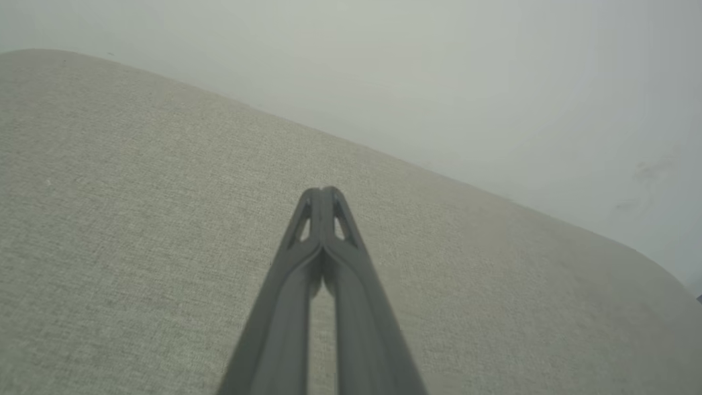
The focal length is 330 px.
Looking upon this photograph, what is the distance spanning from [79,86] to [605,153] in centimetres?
90.3

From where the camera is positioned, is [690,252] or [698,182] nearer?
[698,182]

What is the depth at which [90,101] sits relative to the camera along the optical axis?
0.31m

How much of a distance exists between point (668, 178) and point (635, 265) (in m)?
0.37

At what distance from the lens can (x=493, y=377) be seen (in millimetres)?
245

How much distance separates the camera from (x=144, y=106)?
1.093 feet

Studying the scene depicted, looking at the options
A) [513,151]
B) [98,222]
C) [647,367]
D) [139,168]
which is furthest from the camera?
[513,151]

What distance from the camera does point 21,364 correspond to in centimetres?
14.3

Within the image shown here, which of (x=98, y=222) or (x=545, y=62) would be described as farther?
(x=545, y=62)

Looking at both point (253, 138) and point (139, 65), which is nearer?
point (253, 138)

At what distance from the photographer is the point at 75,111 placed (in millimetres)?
283

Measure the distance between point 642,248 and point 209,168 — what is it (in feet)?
3.44

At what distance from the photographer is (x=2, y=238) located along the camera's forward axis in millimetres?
176

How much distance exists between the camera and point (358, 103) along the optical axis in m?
0.61

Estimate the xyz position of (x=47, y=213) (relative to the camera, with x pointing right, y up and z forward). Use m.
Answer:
(-0.195, -0.011, 0.198)

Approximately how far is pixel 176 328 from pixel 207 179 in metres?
0.13

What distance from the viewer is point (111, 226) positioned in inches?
8.19

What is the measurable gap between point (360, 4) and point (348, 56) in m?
0.09

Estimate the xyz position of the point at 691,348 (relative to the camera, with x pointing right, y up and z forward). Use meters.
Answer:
(0.398, -0.177, 0.390)

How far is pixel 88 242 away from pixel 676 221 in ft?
3.71

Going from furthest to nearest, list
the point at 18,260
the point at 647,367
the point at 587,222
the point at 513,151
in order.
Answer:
the point at 587,222
the point at 513,151
the point at 647,367
the point at 18,260

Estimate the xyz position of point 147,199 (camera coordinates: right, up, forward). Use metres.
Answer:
(-0.150, -0.002, 0.236)

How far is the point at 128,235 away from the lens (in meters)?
0.21
